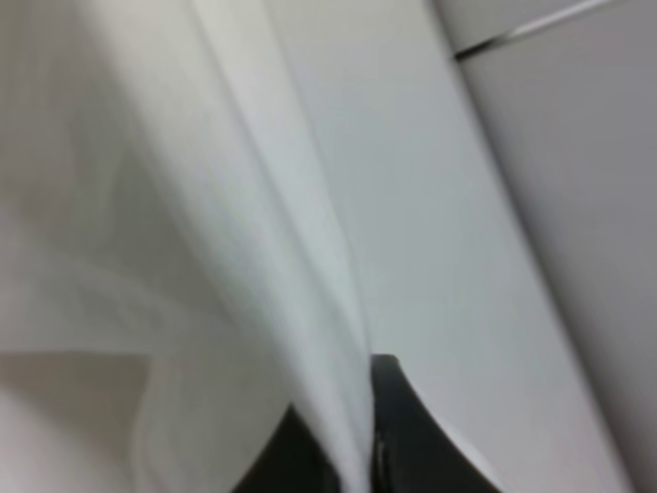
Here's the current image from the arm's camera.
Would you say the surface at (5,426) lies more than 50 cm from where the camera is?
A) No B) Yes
A
